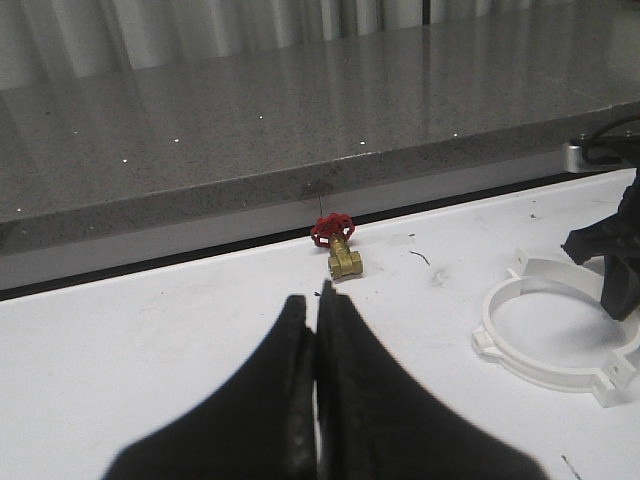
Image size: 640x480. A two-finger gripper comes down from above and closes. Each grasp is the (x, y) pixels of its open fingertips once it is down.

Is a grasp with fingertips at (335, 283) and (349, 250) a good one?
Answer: No

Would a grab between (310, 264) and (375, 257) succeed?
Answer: Yes

